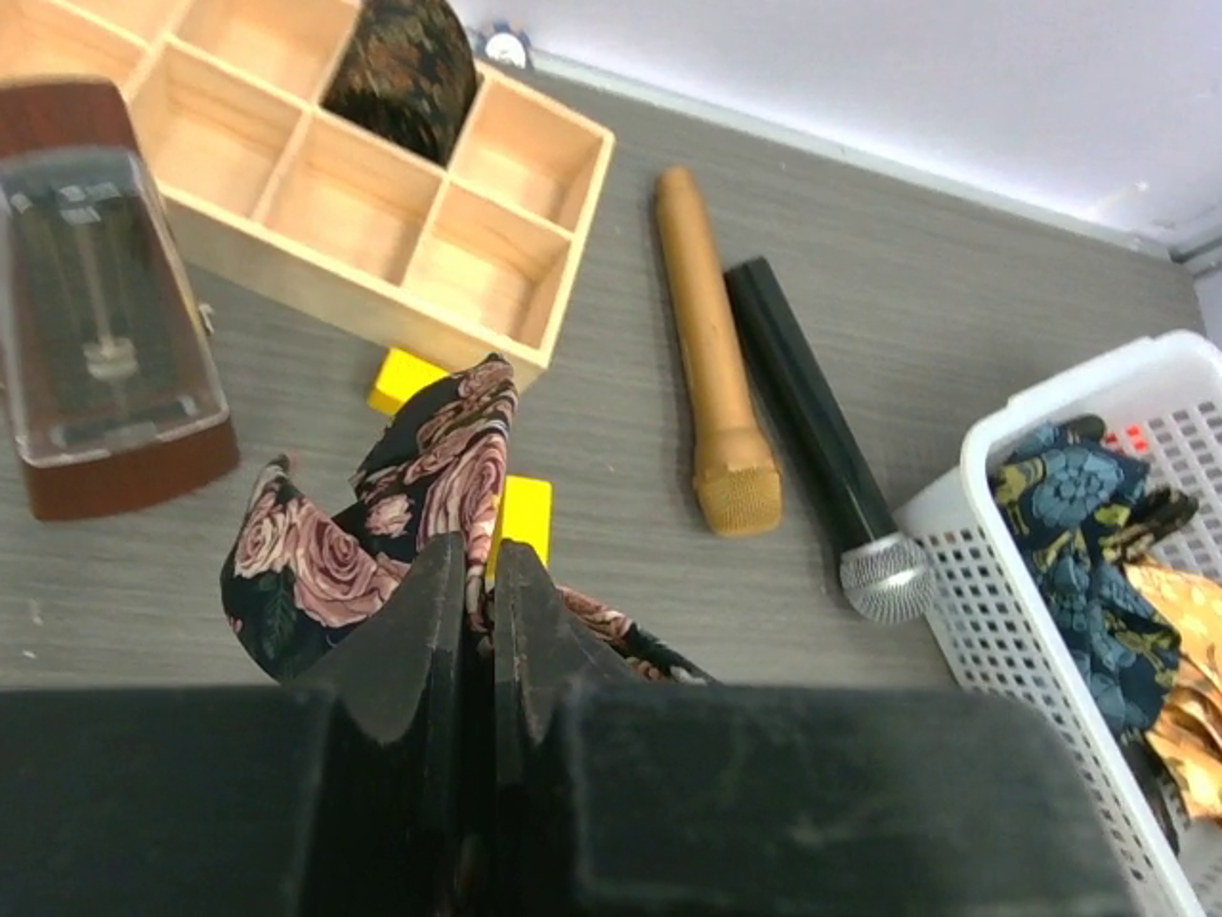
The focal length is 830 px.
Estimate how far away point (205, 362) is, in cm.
30.7
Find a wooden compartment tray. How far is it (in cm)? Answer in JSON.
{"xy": [468, 247], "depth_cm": 46.7}
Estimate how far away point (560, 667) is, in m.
0.09
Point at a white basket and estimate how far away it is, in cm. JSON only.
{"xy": [1165, 392], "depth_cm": 53.7}
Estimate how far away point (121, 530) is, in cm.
37.3
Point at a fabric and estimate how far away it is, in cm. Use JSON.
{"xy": [401, 90], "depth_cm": 39.6}
